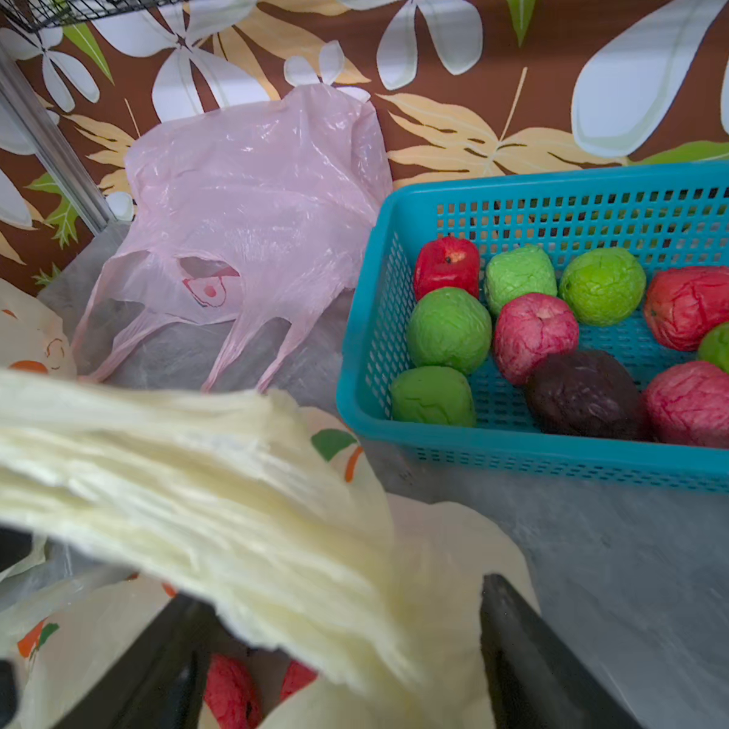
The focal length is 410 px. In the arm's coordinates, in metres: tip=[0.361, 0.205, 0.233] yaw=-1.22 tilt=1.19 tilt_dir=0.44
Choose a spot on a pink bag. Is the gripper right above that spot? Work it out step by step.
Pink bag: at (262, 186)
Where the gripper would land: (415, 691)
Gap right in the picture ≈ -0.107 m
Gap up in the picture ≈ 0.382 m
Picture right, in the arm's axes = (cos(yaw), sin(yaw)) = (cos(-1.22), sin(-1.22)) = (0.344, -0.939)
Picture up, in the arm's axes = (-sin(yaw), cos(yaw)) = (0.939, 0.344)
Move = gap right * picture right + gap up * picture up = -0.107 * (0.344, -0.939) + 0.382 * (0.939, 0.344) = (0.322, 0.232) m
Target = tip + move = (0.361, 0.205) + (0.322, 0.232) = (0.683, 0.437) m
Length of the move = sqrt(0.322^2 + 0.232^2) = 0.397 m
Lined up (within 0.02 m)? 0.397 >= 0.02, so no
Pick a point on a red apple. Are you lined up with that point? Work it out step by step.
Red apple: at (449, 256)
Where the gripper would land: (415, 691)
Gap right in the picture ≈ 0.069 m
Gap up in the picture ≈ 0.304 m
Picture right, in the arm's axes = (cos(yaw), sin(yaw)) = (cos(-1.22), sin(-1.22)) = (0.344, -0.939)
Picture up, in the arm's axes = (-sin(yaw), cos(yaw)) = (0.939, 0.344)
Move = gap right * picture right + gap up * picture up = 0.069 * (0.344, -0.939) + 0.304 * (0.939, 0.344) = (0.309, 0.040) m
Target = tip + move = (0.361, 0.205) + (0.309, 0.040) = (0.670, 0.245) m
Length of the move = sqrt(0.309^2 + 0.040^2) = 0.312 m
Lined up (within 0.02 m)? 0.312 >= 0.02, so no
